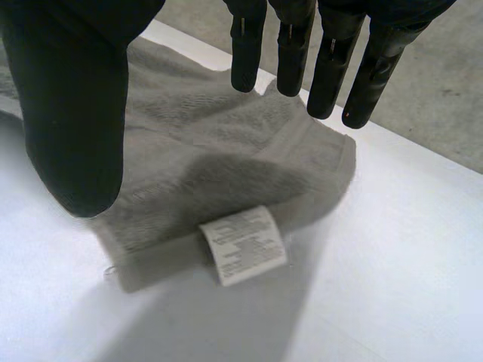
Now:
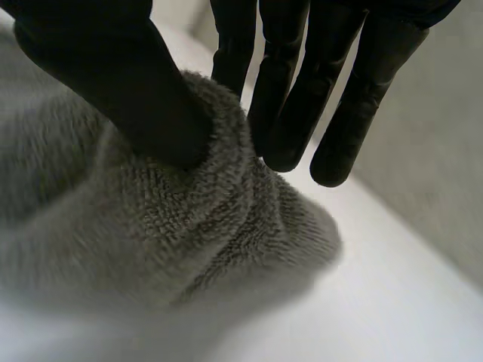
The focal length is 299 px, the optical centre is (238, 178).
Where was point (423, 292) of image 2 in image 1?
[426, 170]
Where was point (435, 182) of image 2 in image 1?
[412, 74]
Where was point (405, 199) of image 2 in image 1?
[391, 100]
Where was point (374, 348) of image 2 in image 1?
[389, 214]
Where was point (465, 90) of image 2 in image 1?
out of view
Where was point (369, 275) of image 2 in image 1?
[372, 167]
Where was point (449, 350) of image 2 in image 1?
[457, 206]
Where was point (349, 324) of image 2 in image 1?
[363, 202]
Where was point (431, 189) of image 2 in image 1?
[411, 82]
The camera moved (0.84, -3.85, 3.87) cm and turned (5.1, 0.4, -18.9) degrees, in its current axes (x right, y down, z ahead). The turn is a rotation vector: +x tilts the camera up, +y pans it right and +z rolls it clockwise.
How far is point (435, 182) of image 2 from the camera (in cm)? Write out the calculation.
Same point in image 1: (412, 74)
Lens distortion: small
Corrected for the turn = (412, 74) rotated by (-5.1, -0.4, 18.9) degrees = (426, 162)
Shift in y = 162 − 182 = -20 px
Pixels from centre = 162 − 178 = -16 px
Depth = (focal length × move down − pixels from centre × move ahead) / shift = (299 × (-3.85) − (-16) × 3.87) / (-20) = (-1151.15 − (-61.92)) / (-20) = -1089.23 / (-20) = 54.5 cm
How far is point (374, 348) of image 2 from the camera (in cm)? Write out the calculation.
Same point in image 1: (389, 214)
Lens distortion: small
Corrected for the turn = (389, 214) rotated by (-5.1, -0.4, 18.9) degrees = (365, 289)
Shift in y = 289 − 348 = -59 px
Pixels from centre = 289 − 178 = 111 px
Depth = (focal length × move down − pixels from centre × move ahead) / shift = (299 × (-3.85) − 111 × 3.87) / (-59) = (-1151.15 − 429.57) / (-59) = -1580.72 / (-59) = 26.8 cm
